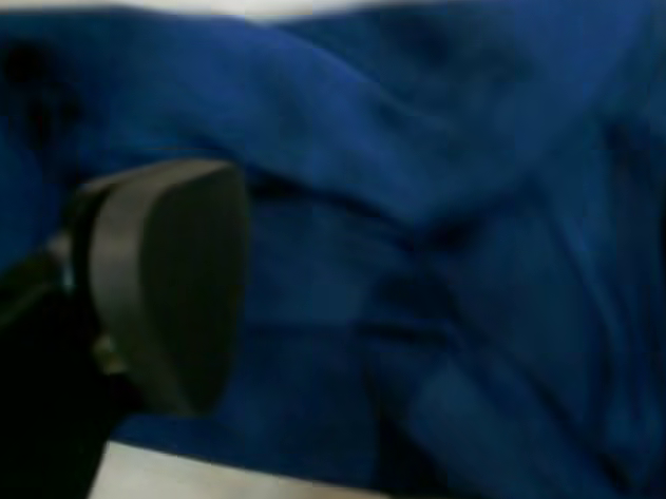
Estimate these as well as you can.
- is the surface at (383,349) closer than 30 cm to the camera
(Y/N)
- Y
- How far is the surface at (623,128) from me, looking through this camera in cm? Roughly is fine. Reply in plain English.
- The estimated depth of the surface at (623,128) from the camera is 16 cm.
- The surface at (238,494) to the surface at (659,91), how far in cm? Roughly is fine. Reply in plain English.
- Measured point to point, the surface at (238,494) and the surface at (659,91) are 21 cm apart.
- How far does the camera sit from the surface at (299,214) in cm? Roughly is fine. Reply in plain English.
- From the viewpoint of this photo, the surface at (299,214) is 22 cm away.
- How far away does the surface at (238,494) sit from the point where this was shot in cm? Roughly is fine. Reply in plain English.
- From the lens, the surface at (238,494) is about 24 cm away.
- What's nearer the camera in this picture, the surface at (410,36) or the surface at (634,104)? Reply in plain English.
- Of the surface at (410,36) and the surface at (634,104), the lower depth value goes to the surface at (634,104).
